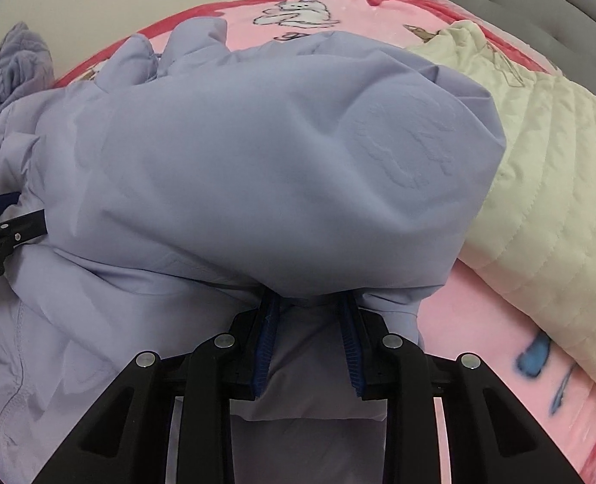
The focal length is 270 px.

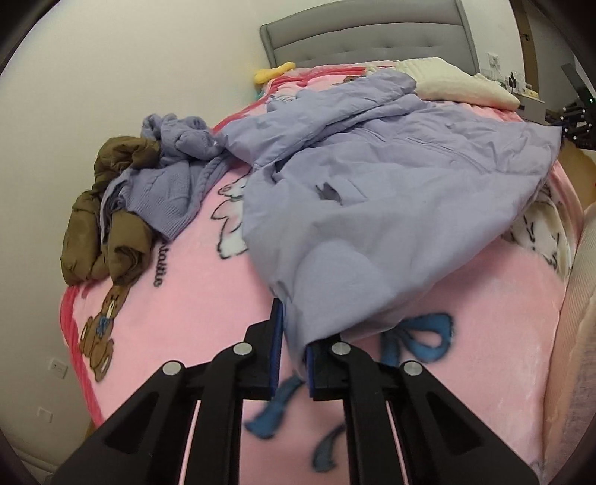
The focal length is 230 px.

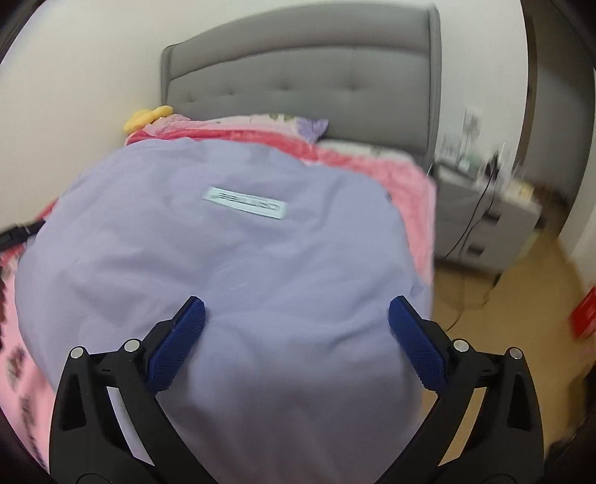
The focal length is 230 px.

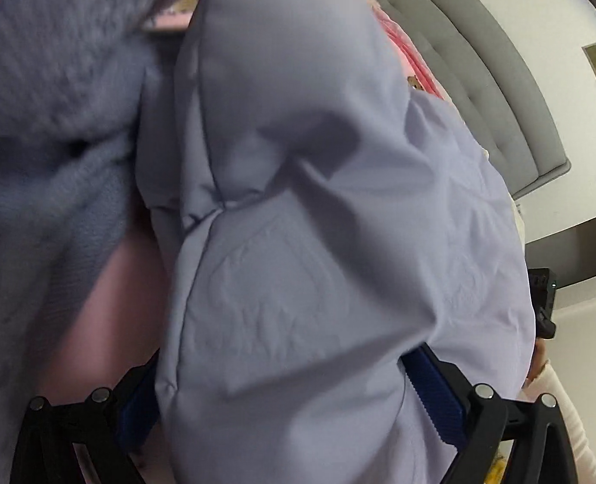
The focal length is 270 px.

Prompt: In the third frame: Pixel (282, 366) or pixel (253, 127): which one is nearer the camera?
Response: pixel (282, 366)

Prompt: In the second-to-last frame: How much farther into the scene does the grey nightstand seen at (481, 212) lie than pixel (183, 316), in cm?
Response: 53.7 cm

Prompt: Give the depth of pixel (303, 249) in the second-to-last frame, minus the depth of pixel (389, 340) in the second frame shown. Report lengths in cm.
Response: -2.5 cm

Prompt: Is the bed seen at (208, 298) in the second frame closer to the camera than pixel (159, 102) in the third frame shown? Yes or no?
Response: yes

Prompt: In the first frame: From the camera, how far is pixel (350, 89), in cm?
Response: 6.8 cm

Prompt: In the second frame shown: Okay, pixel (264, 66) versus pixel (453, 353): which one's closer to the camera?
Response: pixel (453, 353)

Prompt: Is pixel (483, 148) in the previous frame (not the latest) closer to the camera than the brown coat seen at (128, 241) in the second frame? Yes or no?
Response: no

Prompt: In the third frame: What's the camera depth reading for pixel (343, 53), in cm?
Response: 67.1 cm

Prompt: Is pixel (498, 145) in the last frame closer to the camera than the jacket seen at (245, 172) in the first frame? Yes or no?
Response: no

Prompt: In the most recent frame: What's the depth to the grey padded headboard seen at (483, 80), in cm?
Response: 89.9 cm

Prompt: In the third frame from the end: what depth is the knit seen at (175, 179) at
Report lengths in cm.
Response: 41.3 cm

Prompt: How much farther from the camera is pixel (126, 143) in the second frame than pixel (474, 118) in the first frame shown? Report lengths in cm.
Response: 31.2 cm

